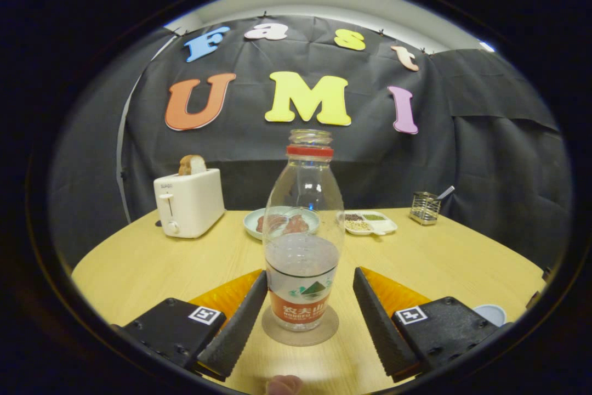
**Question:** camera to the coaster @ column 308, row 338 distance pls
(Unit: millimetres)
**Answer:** 140 mm

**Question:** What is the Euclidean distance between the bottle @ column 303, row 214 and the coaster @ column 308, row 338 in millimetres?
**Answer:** 161 mm

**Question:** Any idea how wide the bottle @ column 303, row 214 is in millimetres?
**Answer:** 54 mm

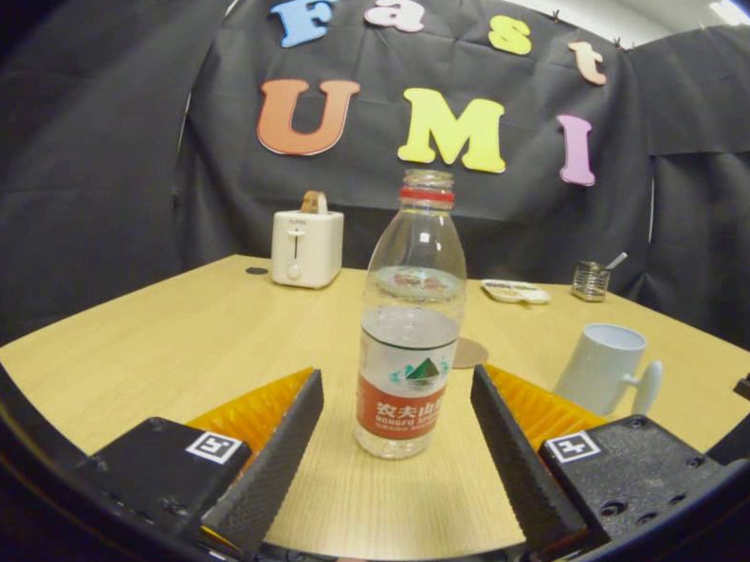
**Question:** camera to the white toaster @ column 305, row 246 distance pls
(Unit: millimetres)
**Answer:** 559 mm

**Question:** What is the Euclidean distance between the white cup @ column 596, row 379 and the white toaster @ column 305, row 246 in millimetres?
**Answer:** 511 mm

